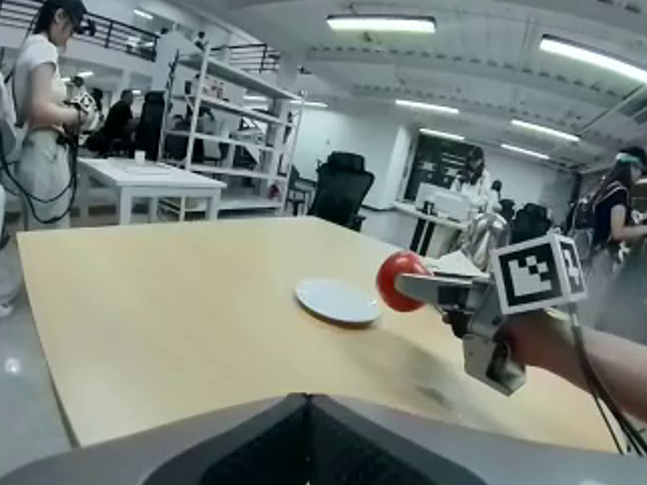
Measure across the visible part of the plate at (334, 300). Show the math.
Actual size ≈ 14.7 cm
Opposite edges: (295, 287), (377, 315)
Size in pixels = √((377 − 295)² + (315 − 287)²) = 87 px
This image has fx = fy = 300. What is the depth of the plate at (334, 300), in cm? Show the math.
Depth = focal length × actual size ÷ size in pixels = 300 × 14.7 ÷ 87 = 50.7 cm
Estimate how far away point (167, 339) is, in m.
0.33
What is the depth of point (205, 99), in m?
2.95
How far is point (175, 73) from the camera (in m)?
3.12
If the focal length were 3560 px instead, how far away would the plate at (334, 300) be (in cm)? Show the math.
Depth = focal length × actual size ÷ size in pixels = 3560 × 14.7 ÷ 87 = 601.5 cm
